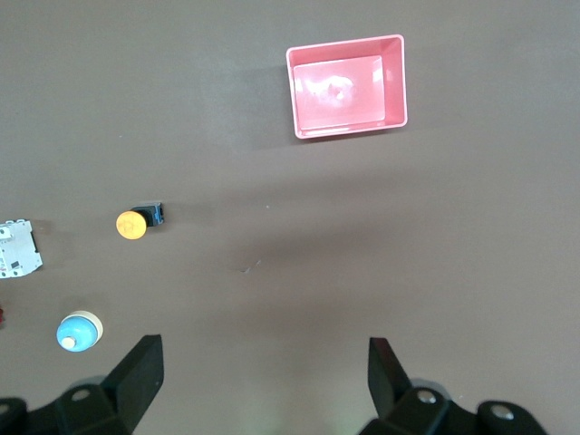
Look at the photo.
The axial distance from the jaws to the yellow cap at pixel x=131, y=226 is 0.305 meters.
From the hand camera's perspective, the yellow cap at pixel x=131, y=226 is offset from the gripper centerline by 0.015 meters up.
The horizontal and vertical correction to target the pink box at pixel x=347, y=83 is 0.093 meters to the right and 0.211 meters up.
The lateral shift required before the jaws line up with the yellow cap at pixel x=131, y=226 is 0.199 meters to the left.
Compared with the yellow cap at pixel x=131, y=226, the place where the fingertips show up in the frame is lower.
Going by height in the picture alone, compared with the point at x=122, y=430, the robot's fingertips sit higher.
